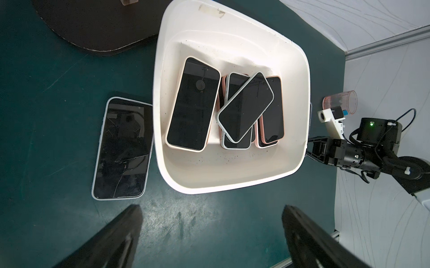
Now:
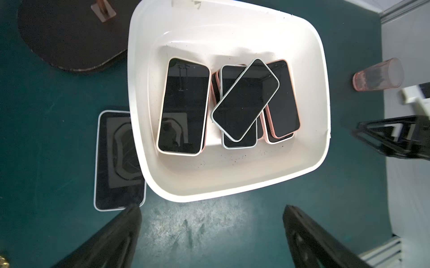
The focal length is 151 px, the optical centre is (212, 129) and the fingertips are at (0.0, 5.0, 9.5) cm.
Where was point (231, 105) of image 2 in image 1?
[233, 109]
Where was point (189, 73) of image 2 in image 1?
[202, 74]
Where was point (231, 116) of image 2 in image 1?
[233, 119]
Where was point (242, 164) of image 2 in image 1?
[234, 164]
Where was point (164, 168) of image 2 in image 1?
[168, 161]
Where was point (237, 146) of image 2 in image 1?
[234, 147]
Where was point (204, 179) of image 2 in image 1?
[203, 175]
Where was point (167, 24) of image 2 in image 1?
[189, 24]
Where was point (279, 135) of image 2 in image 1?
[267, 141]
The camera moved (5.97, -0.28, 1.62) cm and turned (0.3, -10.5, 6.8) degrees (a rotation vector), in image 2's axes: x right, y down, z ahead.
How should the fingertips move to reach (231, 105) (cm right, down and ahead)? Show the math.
Same point in image 1: (233, 109)
Lens distortion: small
With the camera's turn undone = (233, 109) rotated by (-0.3, 10.5, -6.8) degrees = (260, 105)
Disparity in x = 260 - 231 = 29 px
Pixels from centre = 260 - 212 = 48 px
Depth = (focal length × move right - pixels from centre × move ahead) / disparity = (151 × 5.97 - 48 × 1.62) / 29 = (901.47 - 77.76) / 29 = 823.71 / 29 = 28.4 cm
Right of the camera ≈ 3.5 cm
Down from the camera ≈ -4.2 cm
From the fingertips = (right, down, depth) - fingertips = (3.5, -4.2, 28.4) - (0.0, 5.0, 9.5) = (3.5, -9.2, 18.9) cm
Would the fingertips close on that exact spot? no
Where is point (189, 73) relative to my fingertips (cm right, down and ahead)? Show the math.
Same point in image 1: (202, 74)
Lens distortion: small
With the camera's turn undone = (202, 74) rotated by (-0.3, 10.5, -6.8) degrees = (223, 75)
Disparity in x = 223 - 189 = 34 px
Pixels from centre = 223 - 212 = 11 px
Depth = (focal length × move right - pixels from centre × move ahead) / disparity = (151 × 5.97 - 11 × 1.62) / 34 = (901.47 - 17.82) / 34 = 883.65 / 34 = 26.0 cm
Right of the camera ≈ -4.0 cm
Down from the camera ≈ -9.0 cm
From the fingertips = (right, down, depth) - fingertips = (-4.0, -9.0, 26.0) - (0.0, 5.0, 9.5) = (-4.0, -14.0, 16.5) cm
Would the fingertips close on that exact spot? no
